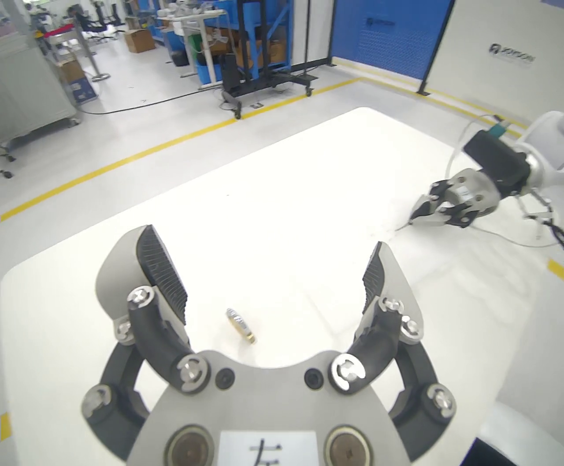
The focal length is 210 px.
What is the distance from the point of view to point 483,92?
203.8 centimetres

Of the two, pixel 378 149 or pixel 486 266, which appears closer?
pixel 486 266

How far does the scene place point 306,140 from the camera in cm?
55.2

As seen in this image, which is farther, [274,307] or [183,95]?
[183,95]

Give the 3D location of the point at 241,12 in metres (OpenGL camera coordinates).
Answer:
(-0.290, 1.988, -1.755)

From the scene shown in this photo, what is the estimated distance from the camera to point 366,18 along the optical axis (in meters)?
2.477

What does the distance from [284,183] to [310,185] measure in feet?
0.178

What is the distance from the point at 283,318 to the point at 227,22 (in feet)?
10.520

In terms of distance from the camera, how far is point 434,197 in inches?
13.34

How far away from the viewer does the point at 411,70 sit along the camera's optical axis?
246.8 centimetres

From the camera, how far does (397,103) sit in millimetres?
2346

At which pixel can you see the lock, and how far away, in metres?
(241, 325), 0.246 metres

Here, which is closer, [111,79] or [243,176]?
[243,176]

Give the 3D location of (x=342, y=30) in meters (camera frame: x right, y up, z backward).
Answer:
(0.960, 2.846, -2.765)

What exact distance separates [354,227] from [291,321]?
20.2 centimetres

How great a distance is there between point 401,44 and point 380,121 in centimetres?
293.0

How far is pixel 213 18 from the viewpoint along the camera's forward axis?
228.9 centimetres

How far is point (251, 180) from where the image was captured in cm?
45.2
